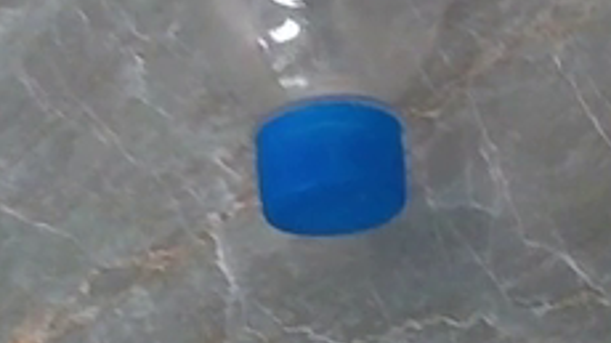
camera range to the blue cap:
20 cm.
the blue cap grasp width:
3 cm.
